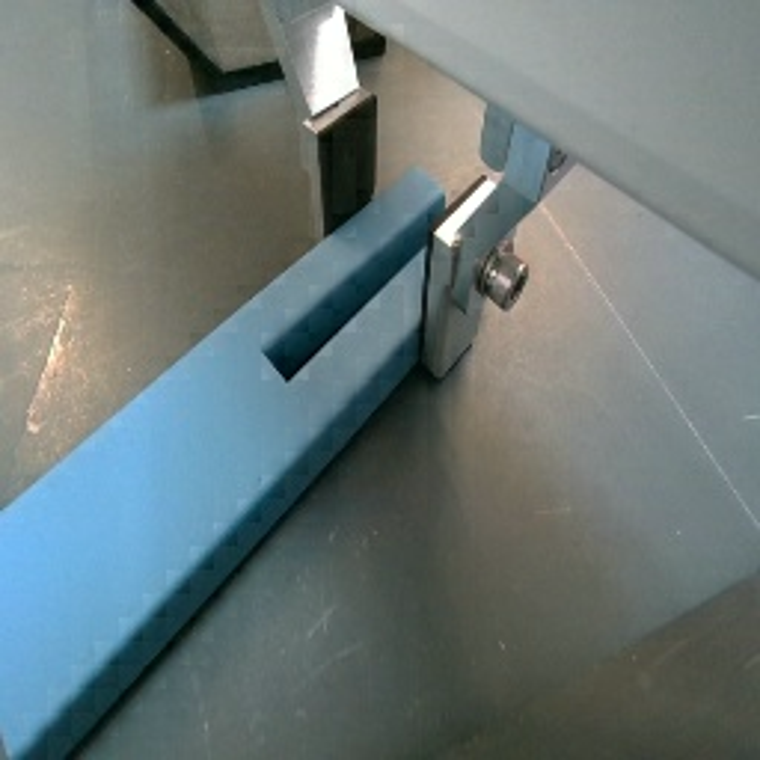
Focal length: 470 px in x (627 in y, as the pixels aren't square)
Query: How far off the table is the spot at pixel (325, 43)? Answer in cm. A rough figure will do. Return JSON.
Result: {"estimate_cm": 5}
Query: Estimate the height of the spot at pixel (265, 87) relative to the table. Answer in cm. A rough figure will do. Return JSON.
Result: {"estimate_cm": 0}
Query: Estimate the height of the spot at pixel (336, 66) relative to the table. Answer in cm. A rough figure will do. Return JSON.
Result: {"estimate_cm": 5}
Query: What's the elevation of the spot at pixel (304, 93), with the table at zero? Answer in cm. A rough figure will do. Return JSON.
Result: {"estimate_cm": 5}
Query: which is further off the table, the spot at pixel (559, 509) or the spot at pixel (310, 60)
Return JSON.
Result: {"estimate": "spot at pixel (310, 60)"}
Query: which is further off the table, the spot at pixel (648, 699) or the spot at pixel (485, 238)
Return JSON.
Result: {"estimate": "spot at pixel (485, 238)"}
